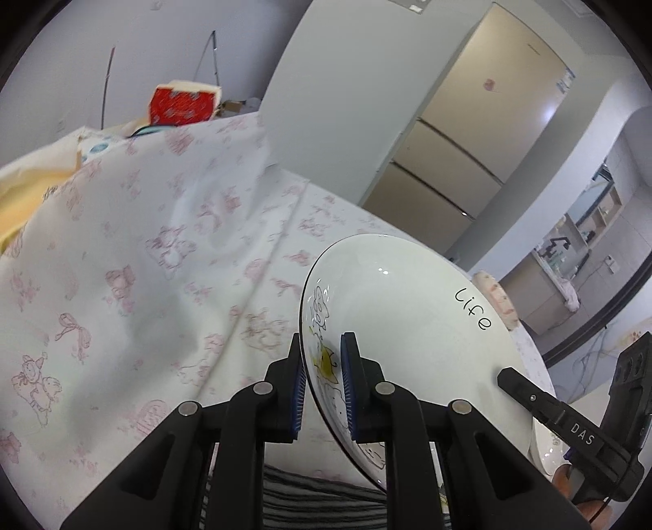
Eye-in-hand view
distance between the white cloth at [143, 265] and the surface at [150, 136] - 0.12 m.
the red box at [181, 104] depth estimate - 0.26 m.
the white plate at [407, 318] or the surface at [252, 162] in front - The white plate at [407, 318].
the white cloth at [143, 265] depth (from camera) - 0.17 m.
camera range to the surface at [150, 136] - 0.16 m.
